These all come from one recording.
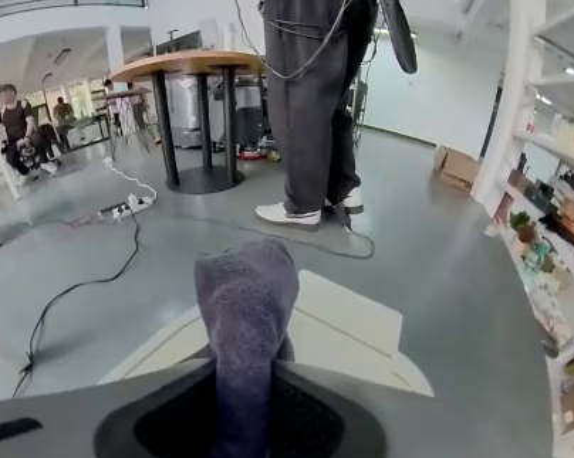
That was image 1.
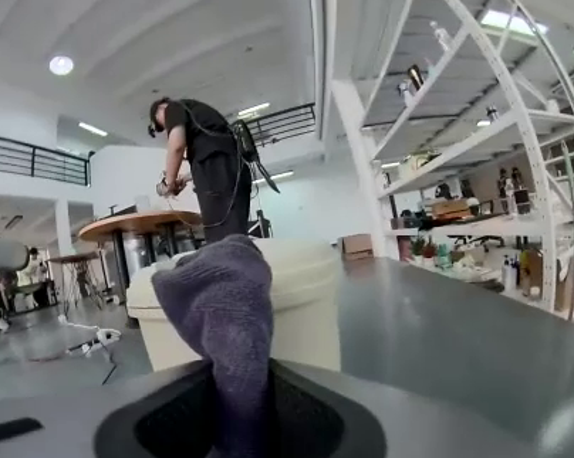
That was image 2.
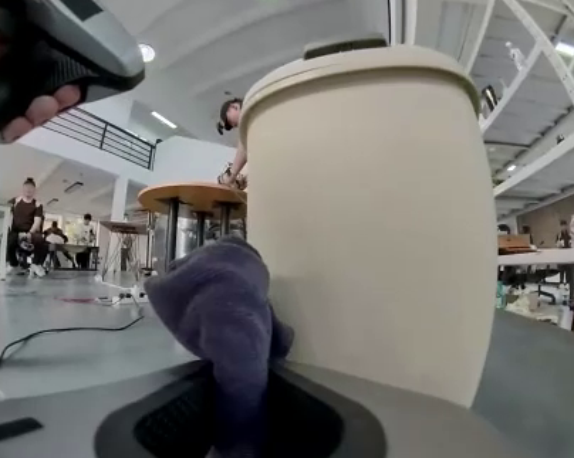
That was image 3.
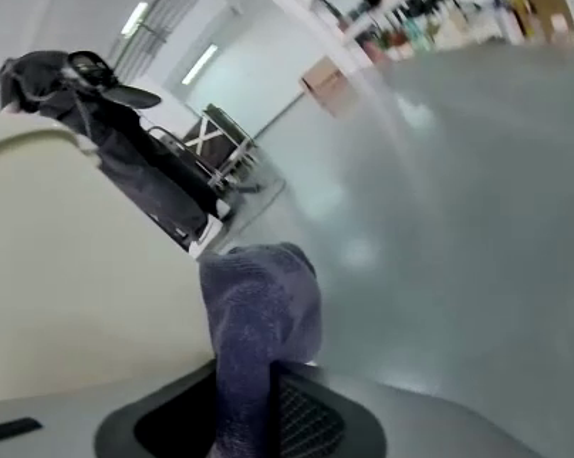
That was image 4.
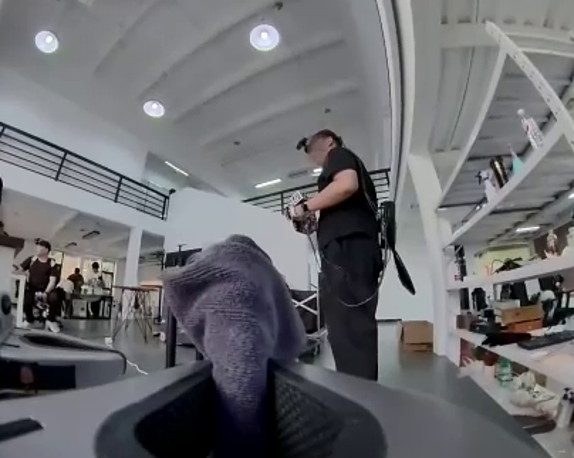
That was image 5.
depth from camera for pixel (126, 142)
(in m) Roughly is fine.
Approx. 4.78 metres.

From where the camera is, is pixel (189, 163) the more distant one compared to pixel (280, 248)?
Yes.

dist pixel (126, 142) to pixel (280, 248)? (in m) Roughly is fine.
Approx. 5.24 metres.

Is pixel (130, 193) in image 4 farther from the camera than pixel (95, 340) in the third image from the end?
Yes.

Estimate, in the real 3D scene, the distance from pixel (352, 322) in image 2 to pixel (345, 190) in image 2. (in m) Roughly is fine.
Approx. 5.53 metres.

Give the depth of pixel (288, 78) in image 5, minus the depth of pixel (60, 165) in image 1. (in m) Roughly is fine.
2.84 metres.

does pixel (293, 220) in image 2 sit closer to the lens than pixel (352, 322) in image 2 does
No.

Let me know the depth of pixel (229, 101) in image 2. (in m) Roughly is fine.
Approx. 6.78 metres.

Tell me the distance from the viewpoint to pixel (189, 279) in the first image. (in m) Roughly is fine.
Approx. 0.67 metres.

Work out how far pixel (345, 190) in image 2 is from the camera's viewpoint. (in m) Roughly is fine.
Approx. 6.08 metres.

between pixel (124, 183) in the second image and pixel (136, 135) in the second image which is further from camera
Pixel (136, 135) in the second image.

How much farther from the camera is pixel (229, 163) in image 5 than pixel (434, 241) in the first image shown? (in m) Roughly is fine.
6.41 metres.

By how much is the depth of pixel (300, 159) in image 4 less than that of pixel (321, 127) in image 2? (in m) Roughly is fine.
3.50 metres.

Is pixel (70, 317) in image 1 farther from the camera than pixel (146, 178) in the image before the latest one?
No.

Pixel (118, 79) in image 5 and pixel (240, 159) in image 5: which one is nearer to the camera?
Pixel (118, 79) in image 5.

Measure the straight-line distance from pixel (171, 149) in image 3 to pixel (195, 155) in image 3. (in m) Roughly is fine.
Approx. 0.99 metres.

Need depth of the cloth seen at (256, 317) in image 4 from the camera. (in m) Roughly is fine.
Approx. 0.08 metres.

